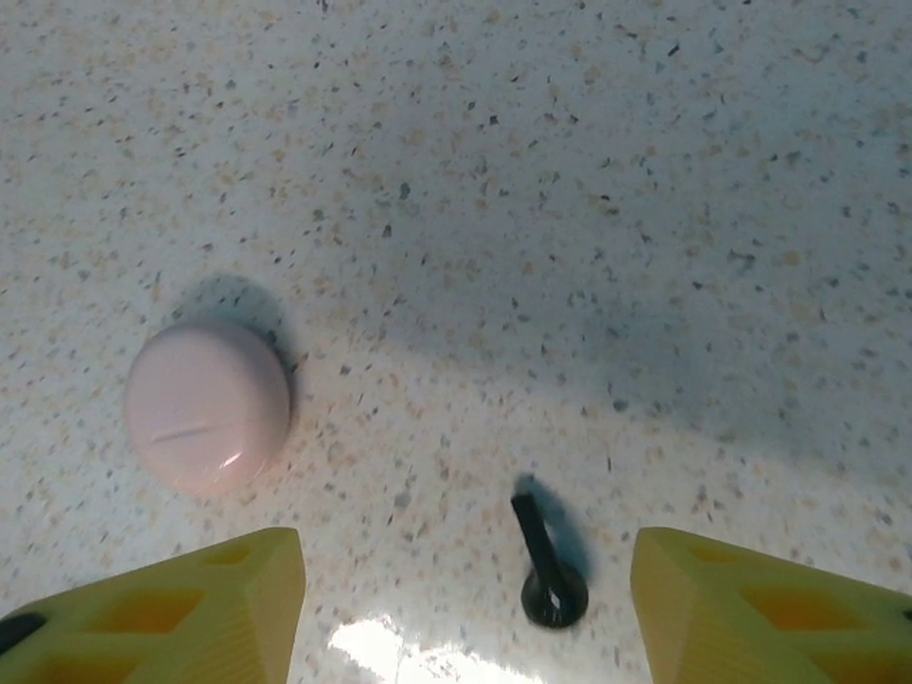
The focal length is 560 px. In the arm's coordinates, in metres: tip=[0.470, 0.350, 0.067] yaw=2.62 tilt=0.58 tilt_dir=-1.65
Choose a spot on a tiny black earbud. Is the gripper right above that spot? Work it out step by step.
Tiny black earbud: pixel (549, 577)
Going straight down, the gripper lands at: (517, 497)
Offset right in the image ≈ 0.008 m
Offset up in the image ≈ -0.017 m
Image right, in the arm's axes = (cos(yaw), sin(yaw)) = (cos(2.62), sin(2.62)) = (-0.867, 0.498)
Image up, in the arm's axes = (-sin(yaw), cos(yaw)) = (-0.498, -0.867)
Move = offset right × image right + offset up × image up = 0.008 × (-0.867, 0.498) + (-0.017) × (-0.498, -0.867) = (0.002, 0.019) m
Goal = tip + move = (0.470, 0.350) + (0.002, 0.019) = (0.472, 0.369) m
Distance to move = √(0.002² + 0.019²) = 0.019 m
Lined up (within 0.02 m)? 0.019 < 0.02, so yes
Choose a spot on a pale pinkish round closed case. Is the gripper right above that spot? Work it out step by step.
Pale pinkish round closed case: pixel (210, 406)
Going straight down, the gripper lands at: (517, 497)
Offset right in the image ≈ -0.079 m
Offset up in the image ≈ 0.023 m
Image right, in the arm's axes = (cos(yaw), sin(yaw)) = (cos(2.62), sin(2.62)) = (-0.867, 0.498)
Image up, in the arm's axes = (-sin(yaw), cos(yaw)) = (-0.498, -0.867)
Move = offset right × image right + offset up × image up = -0.079 × (-0.867, 0.498) + 0.023 × (-0.498, -0.867) = (0.057, -0.059) m
Goal = tip + move = (0.470, 0.350) + (0.057, -0.059) = (0.527, 0.291) m
Distance to move = √(0.057² + (-0.059)²) = 0.082 m
Lined up (within 0.02 m)? 0.082 ≥ 0.02, so no
